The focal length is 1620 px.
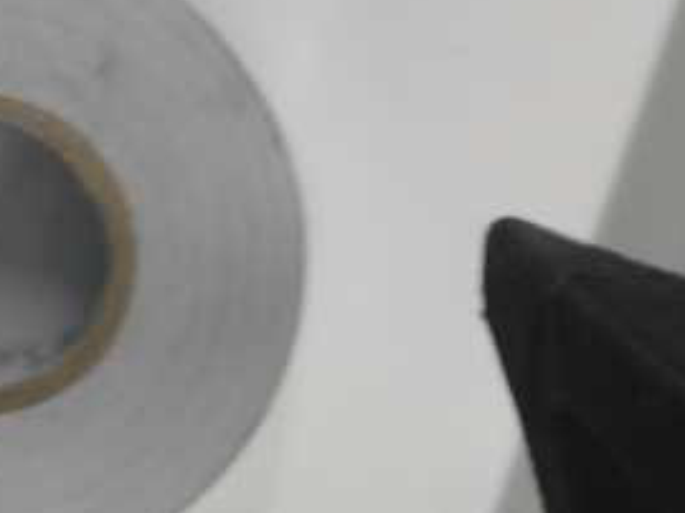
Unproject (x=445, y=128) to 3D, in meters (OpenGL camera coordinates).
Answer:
(0.013, 0.016, -0.201)

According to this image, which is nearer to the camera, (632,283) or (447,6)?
(632,283)

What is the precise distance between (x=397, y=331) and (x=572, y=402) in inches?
2.87

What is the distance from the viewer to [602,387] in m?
0.122

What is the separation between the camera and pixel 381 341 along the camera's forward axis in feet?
0.667

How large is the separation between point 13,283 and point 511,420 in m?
0.065

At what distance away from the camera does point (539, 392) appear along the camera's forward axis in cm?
14.2

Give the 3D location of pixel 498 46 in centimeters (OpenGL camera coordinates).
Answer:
(1.9, 2.6, -20.0)

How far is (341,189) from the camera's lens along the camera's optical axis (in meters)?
0.201

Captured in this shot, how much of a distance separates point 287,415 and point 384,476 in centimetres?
1.4

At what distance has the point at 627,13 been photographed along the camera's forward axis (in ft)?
0.660

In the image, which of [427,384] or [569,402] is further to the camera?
[427,384]

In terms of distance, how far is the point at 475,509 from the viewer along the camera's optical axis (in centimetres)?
20.7

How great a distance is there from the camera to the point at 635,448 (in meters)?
0.116

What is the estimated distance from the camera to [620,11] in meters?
0.201

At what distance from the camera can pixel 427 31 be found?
199 mm

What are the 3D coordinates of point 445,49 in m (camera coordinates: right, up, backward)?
(0.013, 0.025, -0.200)

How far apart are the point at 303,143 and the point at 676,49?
0.154 ft

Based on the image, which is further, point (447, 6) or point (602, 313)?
point (447, 6)
